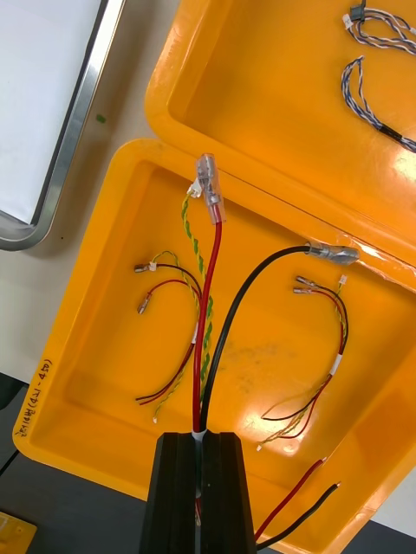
The depth of the spot at (139, 39) is 26.5 cm.
The depth of the spot at (375, 117) is 27.2 cm.
The Euclidean distance from the spot at (50, 355) to the spot at (139, 39) measures 26.2 cm.
Measured from the camera, the spot at (50, 355) is 28.0 cm away.
The depth of the spot at (393, 35) is 25.3 cm.
The distance from the camera to the spot at (35, 128) is 28.4 cm.
distance from the spot at (35, 128) to the spot at (375, 117) is roughly 27.9 cm
Relative to the camera, the spot at (212, 299) sits at a depth of 32.5 cm.
